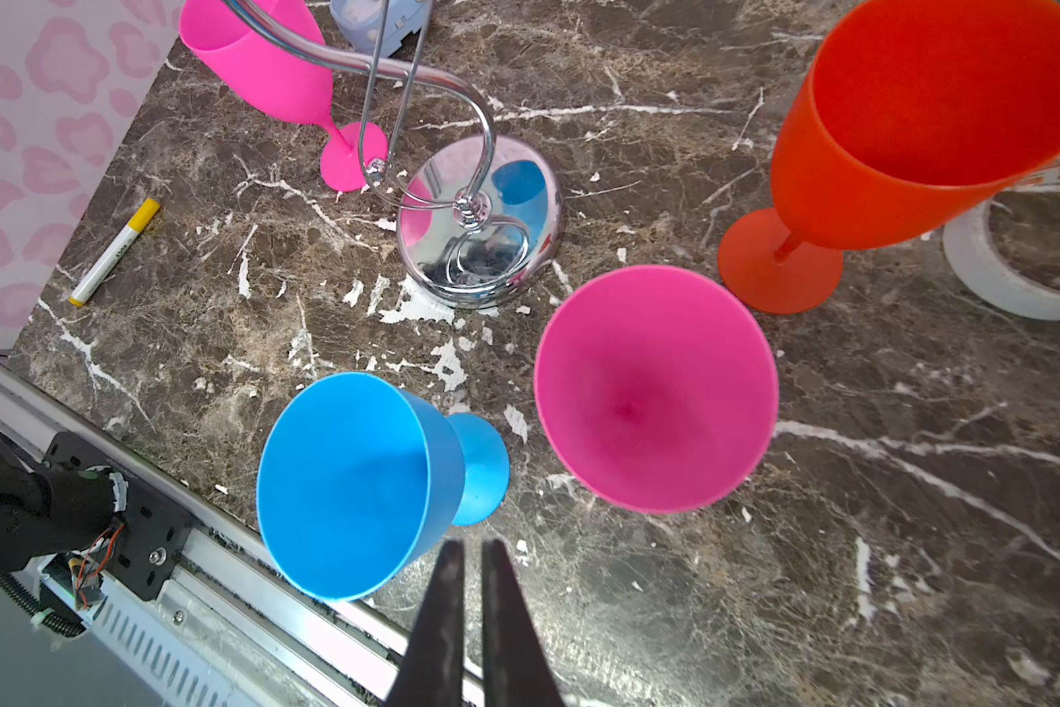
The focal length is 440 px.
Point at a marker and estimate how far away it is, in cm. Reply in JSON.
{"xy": [123, 240], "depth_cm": 49.9}
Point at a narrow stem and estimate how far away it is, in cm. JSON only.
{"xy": [783, 254], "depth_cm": 30.0}
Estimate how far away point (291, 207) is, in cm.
45.6
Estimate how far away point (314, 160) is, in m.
0.46
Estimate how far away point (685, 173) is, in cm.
34.7
